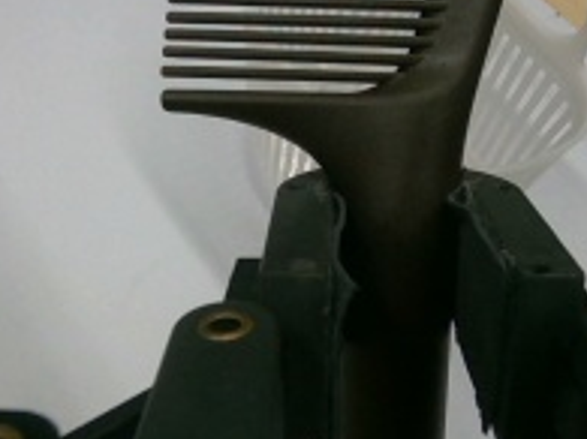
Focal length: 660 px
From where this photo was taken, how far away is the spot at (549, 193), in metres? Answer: 0.30 metres
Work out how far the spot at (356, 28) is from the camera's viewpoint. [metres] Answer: 0.07 metres
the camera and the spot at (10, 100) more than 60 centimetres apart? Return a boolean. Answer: false
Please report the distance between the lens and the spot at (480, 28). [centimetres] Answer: 7 centimetres
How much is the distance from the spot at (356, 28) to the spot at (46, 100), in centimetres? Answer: 27 centimetres
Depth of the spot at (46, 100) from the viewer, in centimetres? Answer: 31 centimetres
